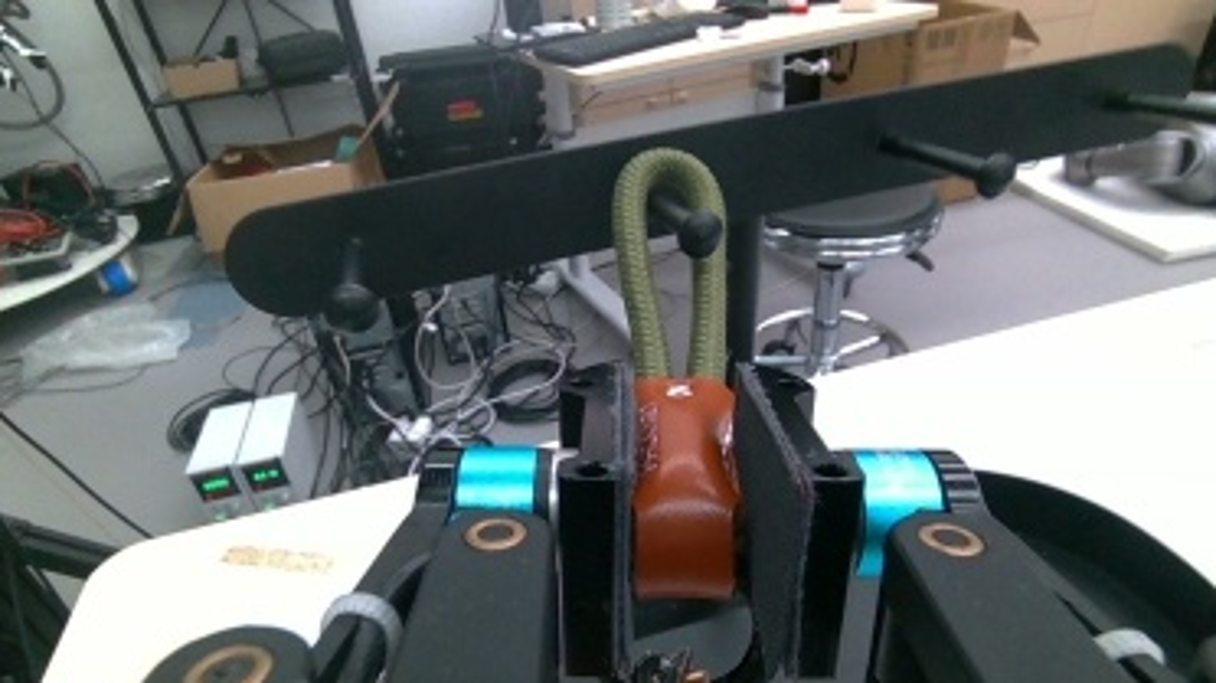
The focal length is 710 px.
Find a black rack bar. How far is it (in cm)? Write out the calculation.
Pixel: (835, 148)
Edges: (226, 274), (1186, 77)
Span in the image = √((1186 − 226)² + (274 − 77)²) = 980 px
True span ≈ 24.7 cm
Distance = focal length × true span / span in the image = 710 × 24.7 / 980 = 17.9 cm
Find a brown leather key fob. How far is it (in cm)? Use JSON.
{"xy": [688, 504], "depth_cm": 9.3}
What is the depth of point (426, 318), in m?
1.552
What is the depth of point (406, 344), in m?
1.483
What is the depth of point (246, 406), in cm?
137.6
